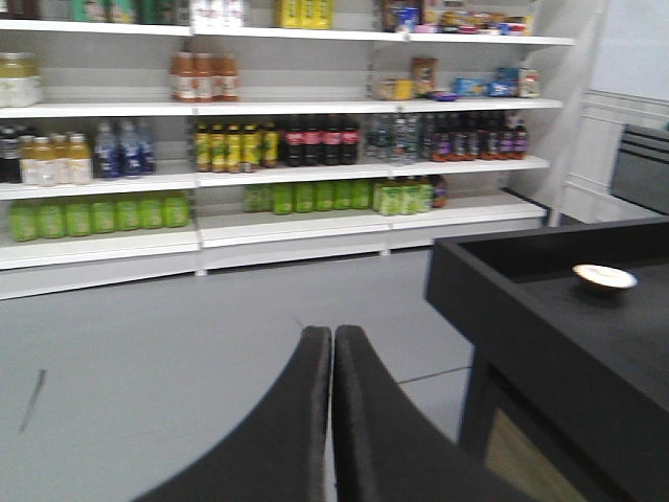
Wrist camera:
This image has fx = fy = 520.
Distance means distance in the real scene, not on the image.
Prompt: Tell me how far it is between the point at [137, 230] and the point at [305, 207]. Roughly is fine. Tell me briefly.
Response: Straight line: 0.8 meters.

Prompt: Tell me how far it is between the point at [654, 451] and the point at [256, 381]. Roughly is fine. Tell me briefly.
Response: Straight line: 1.3 meters.

Prompt: Tell me how far it is between the point at [559, 65] and the point at [51, 229]. Roughly is fine. Tell me briefly.
Response: Straight line: 2.5 meters.

Prompt: Which is at a greater distance from the camera, the point at [305, 207] or the point at [51, 229]? Tell me briefly.
Response: The point at [305, 207].

Prompt: At what distance from the camera does the point at [298, 256] appear? Roughly is fine. Tell me briefly.
Response: Roughly 2.4 meters.

Prompt: Depth reading at the point at [559, 65]? Roughly is fine. Tell me briefly.
Response: Approximately 2.7 meters.

Prompt: Looking at this photo, is the point at [256, 381] or the point at [137, 230] farther from where the picture was taken? Tell me briefly.
Response: I think the point at [137, 230].

Prompt: What's the distance to the point at [654, 451] from the camera position? Roughly is fine. Tell me briefly.
Response: It's roughly 0.4 meters from the lens.

